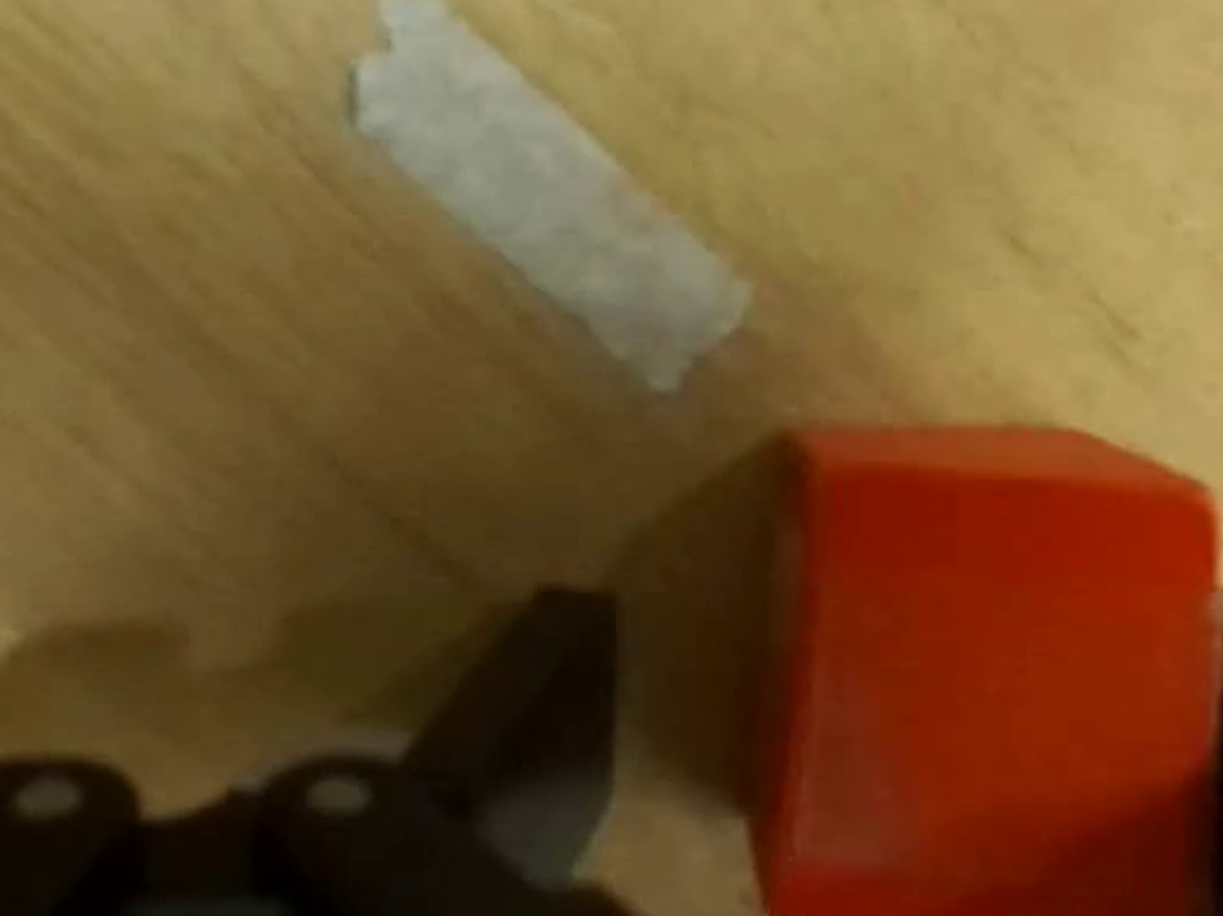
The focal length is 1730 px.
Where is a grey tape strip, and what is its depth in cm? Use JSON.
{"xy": [553, 192], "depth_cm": 15.3}
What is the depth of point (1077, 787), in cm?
13.9
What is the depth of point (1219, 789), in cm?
14.5
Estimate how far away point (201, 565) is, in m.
0.153
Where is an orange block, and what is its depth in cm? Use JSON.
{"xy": [990, 704], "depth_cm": 14.0}
